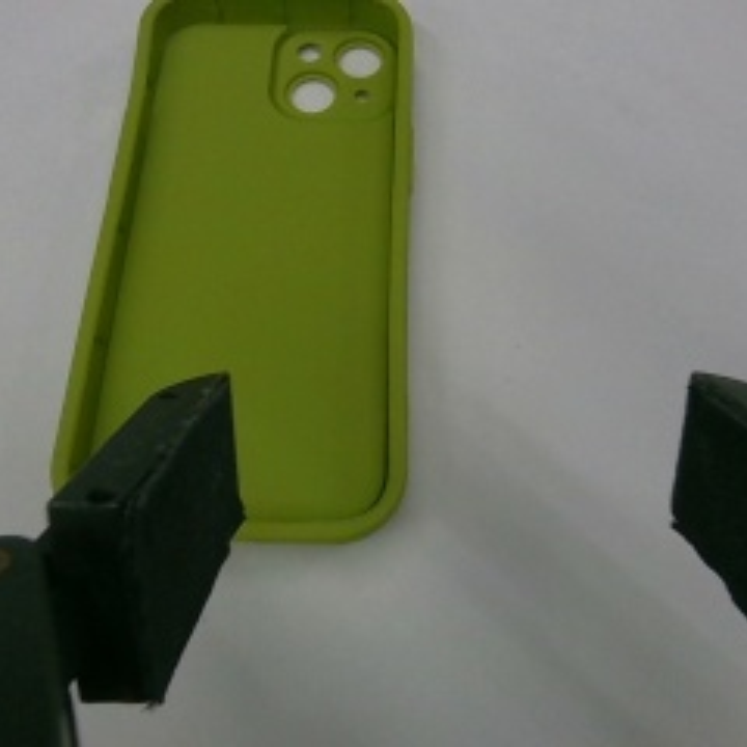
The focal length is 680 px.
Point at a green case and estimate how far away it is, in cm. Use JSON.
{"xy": [250, 272], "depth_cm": 17.4}
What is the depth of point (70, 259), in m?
0.176
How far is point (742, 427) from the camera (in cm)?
8.2
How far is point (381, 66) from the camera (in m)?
0.198
